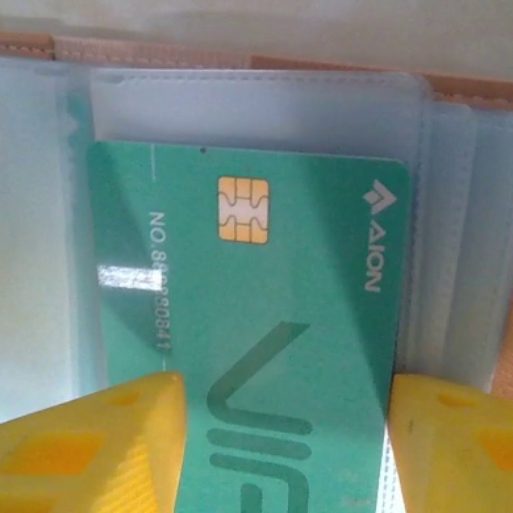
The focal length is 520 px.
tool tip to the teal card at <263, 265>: 3 cm
